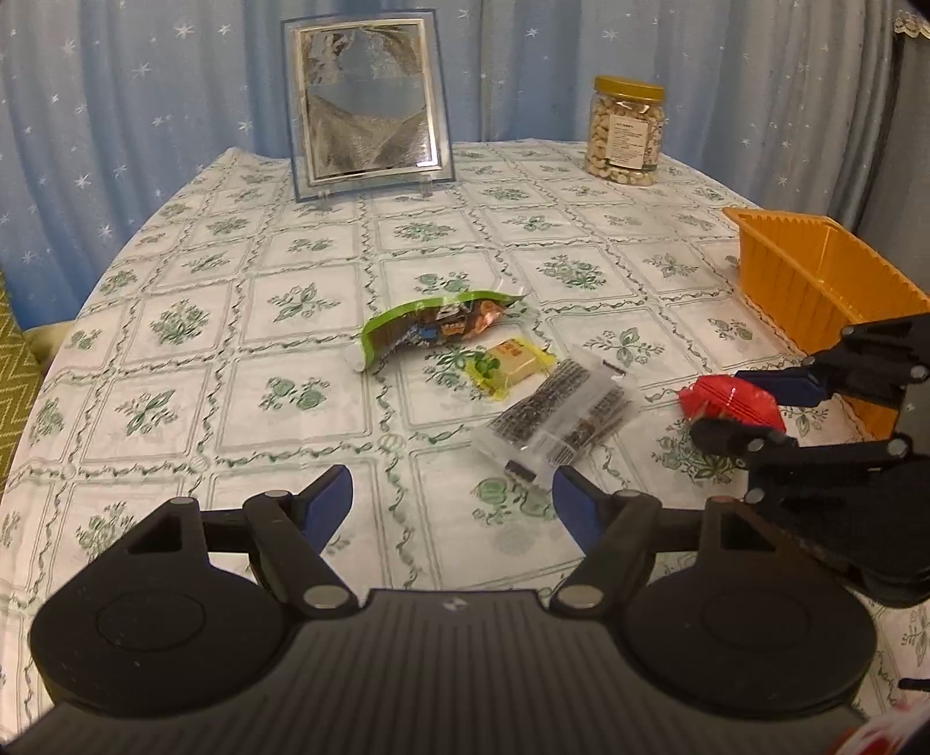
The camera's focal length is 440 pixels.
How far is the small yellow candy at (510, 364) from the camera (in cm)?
25.0
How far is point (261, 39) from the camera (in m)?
0.491
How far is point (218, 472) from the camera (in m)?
0.189
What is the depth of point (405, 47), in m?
0.379
